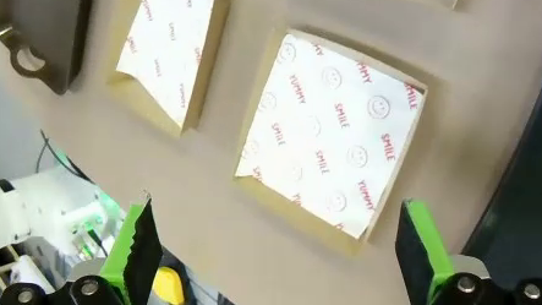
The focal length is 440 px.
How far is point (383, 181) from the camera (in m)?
0.329
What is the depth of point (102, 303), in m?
0.084
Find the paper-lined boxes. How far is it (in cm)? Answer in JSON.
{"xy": [334, 136], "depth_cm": 34.9}
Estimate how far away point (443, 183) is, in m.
0.303
